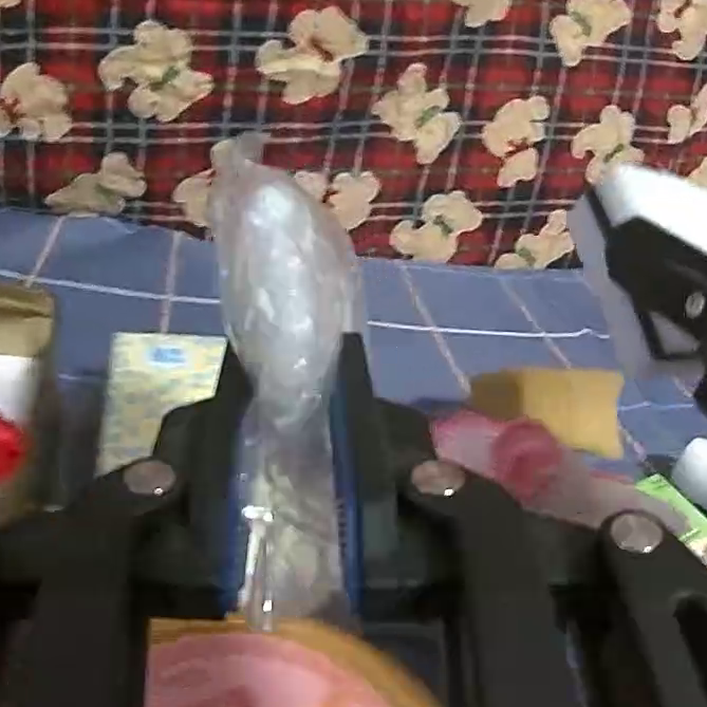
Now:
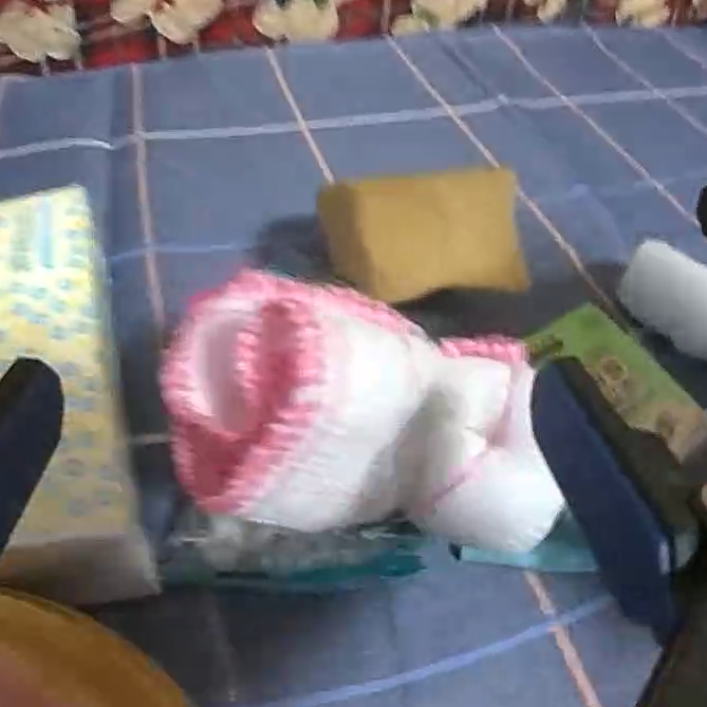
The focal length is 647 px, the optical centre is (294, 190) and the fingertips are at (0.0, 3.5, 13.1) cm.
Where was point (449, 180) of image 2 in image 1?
[577, 374]
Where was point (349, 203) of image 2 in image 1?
[514, 384]
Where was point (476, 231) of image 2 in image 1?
[594, 414]
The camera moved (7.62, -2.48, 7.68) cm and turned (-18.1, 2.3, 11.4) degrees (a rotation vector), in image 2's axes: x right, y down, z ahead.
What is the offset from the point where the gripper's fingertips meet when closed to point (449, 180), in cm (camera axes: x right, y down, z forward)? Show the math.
Same point in image 1: (577, 374)
Lens distortion: too large to triangulate
Estimated depth: about 20.4 cm
Right of the camera = (x - centre x) * depth / focal length = (449 - 294) * 20.4 / 647 = 4.9 cm
Down from the camera = (y - centre y) * depth / focal length = (180 - 190) * 20.4 / 647 = -0.3 cm
From the fingertips = (right, down, depth) - fingertips = (4.9, -0.3, 20.4) - (0.0, 3.5, 13.1) = (4.9, -3.8, 7.3) cm
Would closing now pinch that exact spot? no
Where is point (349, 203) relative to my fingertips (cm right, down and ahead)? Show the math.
Same point in image 1: (514, 384)
Lens distortion: too large to triangulate
Estimated depth: about 20.5 cm
Right of the camera = (x - centre x) * depth / focal length = (349 - 294) * 20.5 / 647 = 1.7 cm
Down from the camera = (y - centre y) * depth / focal length = (203 - 190) * 20.5 / 647 = 0.4 cm
From the fingertips = (right, down, depth) - fingertips = (1.7, 0.4, 20.5) - (0.0, 3.5, 13.1) = (1.7, -3.1, 7.4) cm
Would closing now pinch that exact spot? no
